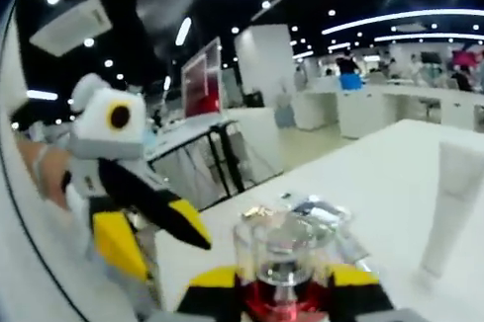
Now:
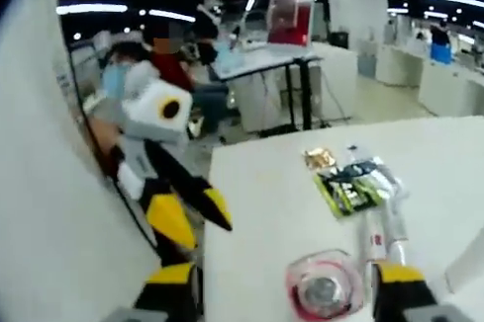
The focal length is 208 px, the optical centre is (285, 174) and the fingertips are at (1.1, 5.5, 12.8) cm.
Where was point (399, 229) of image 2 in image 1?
[357, 249]
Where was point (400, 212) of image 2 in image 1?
[352, 234]
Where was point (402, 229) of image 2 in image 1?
[360, 248]
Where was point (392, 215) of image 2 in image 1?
[345, 240]
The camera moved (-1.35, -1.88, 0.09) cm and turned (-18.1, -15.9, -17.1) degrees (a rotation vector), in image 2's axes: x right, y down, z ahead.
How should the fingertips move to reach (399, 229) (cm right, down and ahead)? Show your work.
In image 1: (357, 249)
Lens distortion: too large to triangulate
Depth: about 25.4 cm
Right of the camera: about 16.1 cm
Down from the camera: about 7.8 cm
From the fingertips = (right, down, depth) - fingertips = (16.1, 7.8, 25.4) - (1.1, 5.5, 12.8) = (15.0, 2.3, 12.6) cm
Is that point where the fingertips would close? no
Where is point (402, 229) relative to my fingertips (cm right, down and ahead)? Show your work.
In image 1: (360, 248)
Lens distortion: noticeable, but triangulation still works here
Corrected for the turn = (360, 248) rotated by (18.1, 15.9, 17.1) degrees = (406, 213)
Parallax in y = 213 - 229 = -16 px
Pixels from centre = 213 - 174 = 39 px
Depth = (focal length * move down - pixels from centre * move ahead) / parallax = (208 * (-1.88) - 39 * 0.09) / (-16) = (-391.04 - 3.51) / (-16) = -394.55 / (-16) = 24.7 cm
Right of the camera: about 16.2 cm
Down from the camera: about 7.7 cm
From the fingertips = (right, down, depth) - fingertips = (16.2, 7.7, 24.7) - (1.1, 5.5, 12.8) = (15.1, 2.2, 11.9) cm
Is that point where the fingertips would close? no
